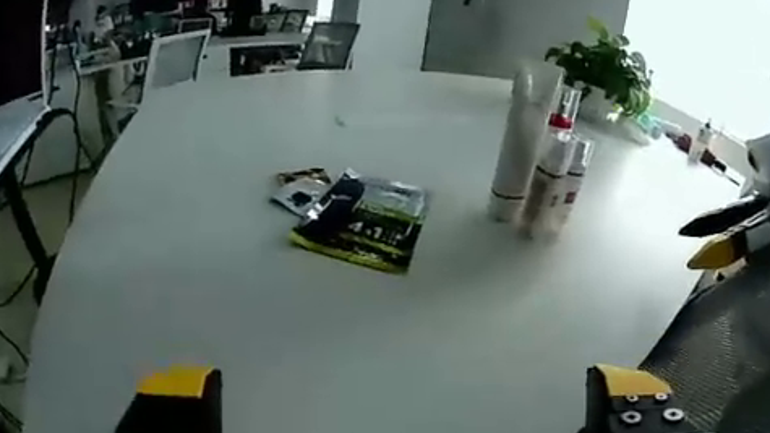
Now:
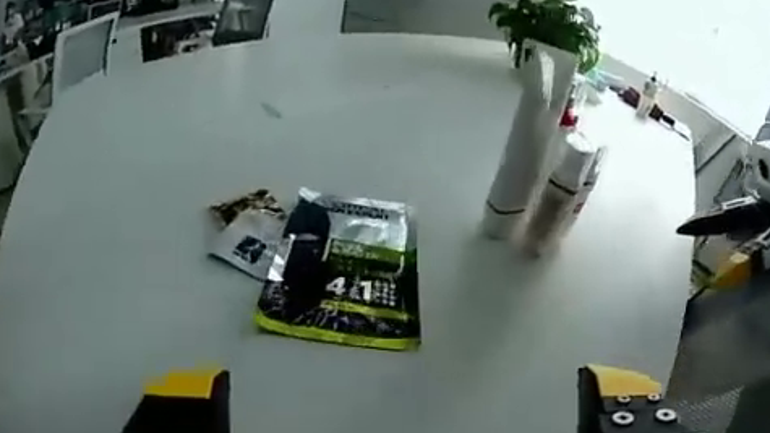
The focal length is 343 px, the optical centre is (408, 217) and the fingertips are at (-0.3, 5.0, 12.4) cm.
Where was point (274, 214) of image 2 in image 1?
[324, 182]
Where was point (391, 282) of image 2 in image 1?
[398, 232]
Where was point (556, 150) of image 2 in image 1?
[545, 143]
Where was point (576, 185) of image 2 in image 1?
[558, 171]
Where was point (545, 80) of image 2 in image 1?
[529, 84]
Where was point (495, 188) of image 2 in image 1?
[497, 176]
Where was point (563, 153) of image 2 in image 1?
[550, 145]
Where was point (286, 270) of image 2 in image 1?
[321, 213]
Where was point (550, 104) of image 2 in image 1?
[536, 105]
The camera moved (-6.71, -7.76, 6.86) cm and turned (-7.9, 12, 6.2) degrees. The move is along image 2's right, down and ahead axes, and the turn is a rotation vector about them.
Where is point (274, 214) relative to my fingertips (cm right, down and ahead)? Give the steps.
In image 1: (324, 182)
Lens distortion: small
Corrected for the turn = (324, 182) rotated by (7.9, -12, -6.2) degrees = (233, 143)
Disparity in y = 143 - 214 = -71 px
Pixels from centre = 143 - 217 = -74 px
Depth = (focal length * move down - pixels from centre * move ahead) / disparity = (343 * (-7.76) - (-74) * 6.86) / (-71) = (-2661.68 - (-507.64)) / (-71) = -2154.04 / (-71) = 30.3 cm
Right of the camera ≈ -12.4 cm
Down from the camera ≈ -0.2 cm
From the fingertips = (right, down, depth) - fingertips = (-12.4, -0.2, 30.3) - (-0.3, 5.0, 12.4) = (-12.1, -5.2, 17.9) cm
Between the fingers? no
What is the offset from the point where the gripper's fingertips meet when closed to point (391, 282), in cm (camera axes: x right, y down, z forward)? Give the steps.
In image 1: (398, 232)
Lens distortion: small
Corrected for the turn = (398, 232) rotated by (7.9, -12, -6.2) degrees = (324, 189)
Disparity in y = 189 - 282 = -93 px
Pixels from centre = 189 - 217 = -28 px
Depth = (focal length * move down - pixels from centre * move ahead) / disparity = (343 * (-7.76) - (-28) * 6.86) / (-93) = (-2661.68 - (-192.08)) / (-93) = -2469.6 / (-93) = 26.6 cm
Right of the camera ≈ -1.3 cm
Down from the camera ≈ 5.2 cm
From the fingertips = (right, down, depth) - fingertips = (-1.3, 5.2, 26.6) - (-0.3, 5.0, 12.4) = (-1.0, 0.2, 14.2) cm
Between the fingers? no
